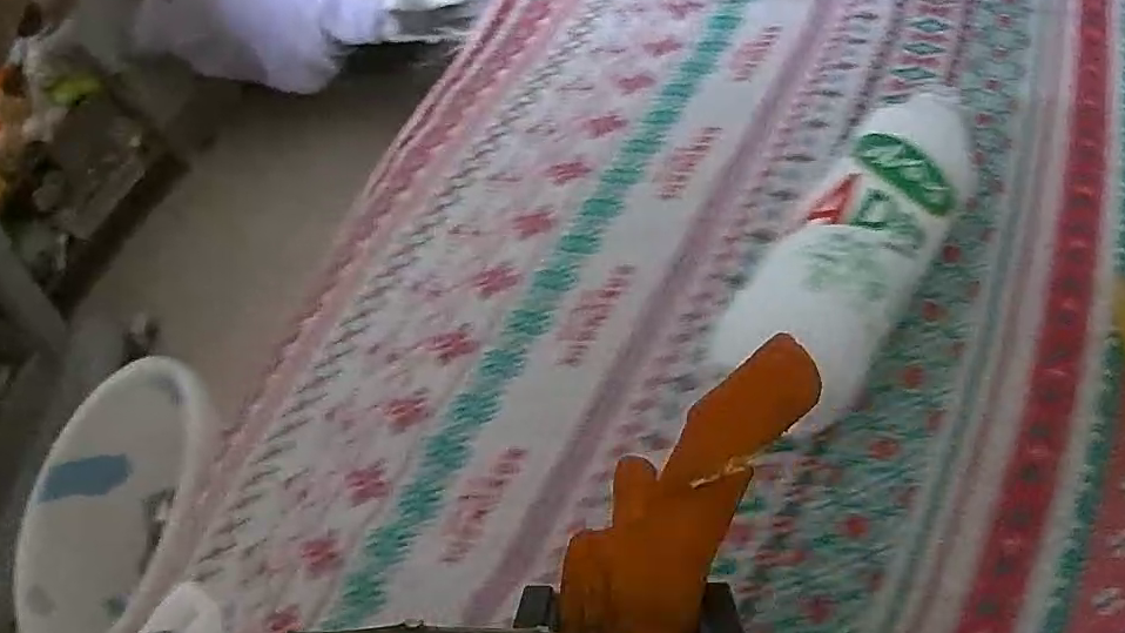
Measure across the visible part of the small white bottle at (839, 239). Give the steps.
Real span ~ 3.5 cm
Endpoints: (799, 211), (914, 292)
Apparent span = sqrt((914 - 799)**2 + (292 - 211)**2) = 141 px
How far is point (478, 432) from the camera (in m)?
0.222
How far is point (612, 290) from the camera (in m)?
0.232
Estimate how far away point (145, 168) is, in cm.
135.3
